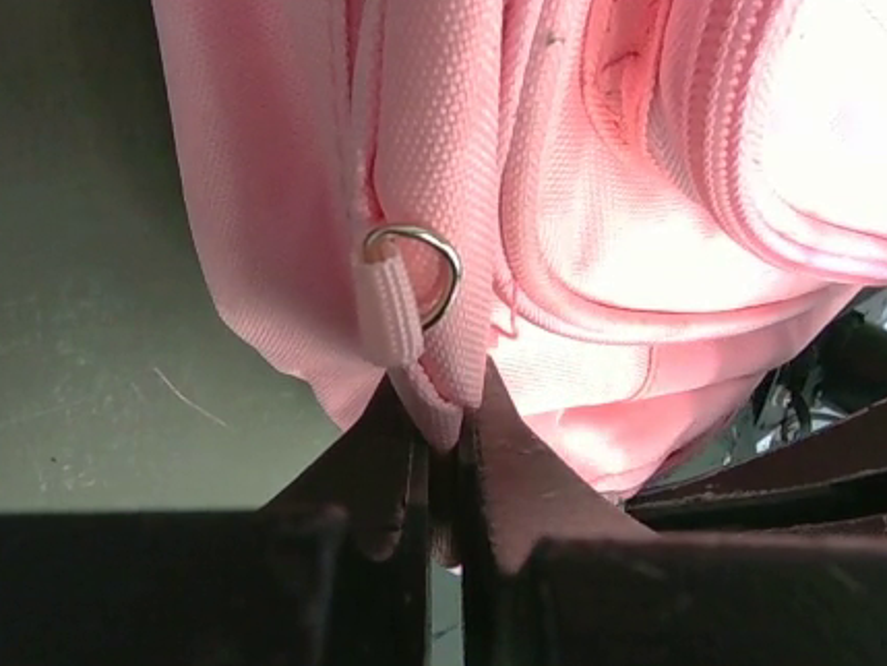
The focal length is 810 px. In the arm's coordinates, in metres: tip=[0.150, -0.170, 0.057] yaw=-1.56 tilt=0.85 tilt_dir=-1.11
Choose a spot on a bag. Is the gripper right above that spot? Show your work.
Bag: at (650, 61)
Where the gripper would land: (297, 281)
Offset right in the image ~ 0.025 m
Offset up in the image ~ 0.057 m
Image right, in the arm's axes = (cos(yaw), sin(yaw)) = (cos(-1.56), sin(-1.56)) = (0.011, -1.000)
Image up, in the arm's axes = (-sin(yaw), cos(yaw)) = (1.000, 0.011)
Move = offset right * image right + offset up * image up = 0.025 * (0.011, -1.000) + 0.057 * (1.000, 0.011) = (0.057, -0.024) m
New position = tip + move = (0.150, -0.170) + (0.057, -0.024) = (0.207, -0.194) m
Distance to move = sqrt(0.057**2 + (-0.024)**2) = 0.062 m
Lined up (within 0.02 m)? 0.062 >= 0.02, so no
